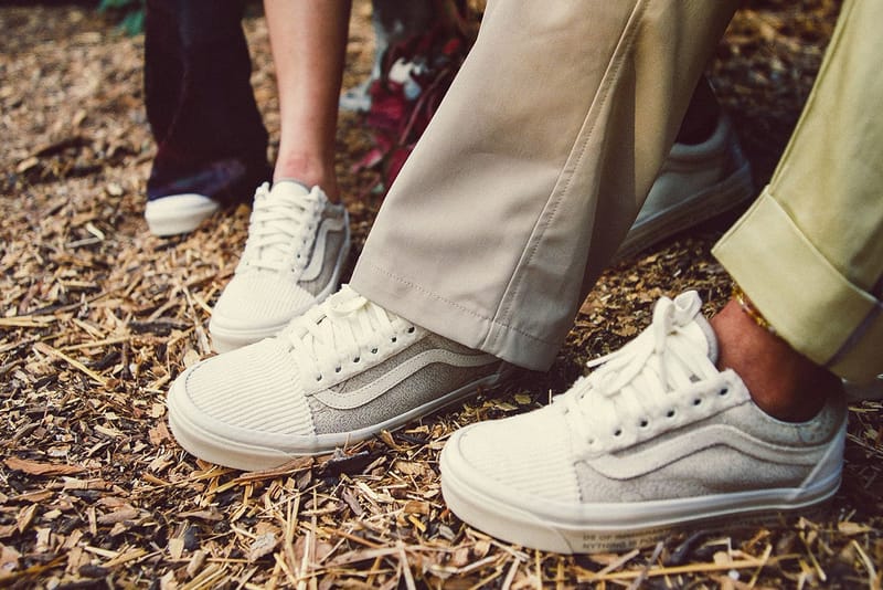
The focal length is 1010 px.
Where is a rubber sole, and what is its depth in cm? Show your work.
Position in the image: (605, 523)
Endpoints: (456, 513), (820, 509)
Size in pixels = √((820 - 456)² + (513 - 509)²) = 364 px
True size ≈ 23.4 cm
Distance from the camera = focal length × true size / size in pixels = 1010 × 23.4 / 364 = 64.9 cm
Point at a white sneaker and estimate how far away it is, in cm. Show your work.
Position in the image: (642, 451)
Endpoints: (444, 484), (844, 418)
Size in pixels = √((844 - 444)² + (484 - 418)²) = 405 px
True size ≈ 25.9 cm
Distance from the camera = focal length × true size / size in pixels = 1010 × 25.9 / 405 = 64.6 cm
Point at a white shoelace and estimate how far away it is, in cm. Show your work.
Position in the image: (642, 376)
Endpoints: (576, 431), (700, 307)
Size in pixels = √((700 - 576)² + (431 - 307)²) = 175 px
True size ≈ 11.2 cm
Distance from the camera = focal length × true size / size in pixels = 1010 × 11.2 / 175 = 64.6 cm
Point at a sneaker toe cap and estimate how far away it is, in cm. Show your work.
Position in the image: (242, 407)
Endpoints: (169, 415), (306, 399)
Size in pixels = √((306 - 169)² + (415 - 399)²) = 138 px
True size ≈ 10.0 cm
Distance from the camera = focal length × true size / size in pixels = 1010 × 10.0 / 138 = 73.2 cm
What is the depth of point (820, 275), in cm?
58.3
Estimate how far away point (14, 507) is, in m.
0.72
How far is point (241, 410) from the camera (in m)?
0.72
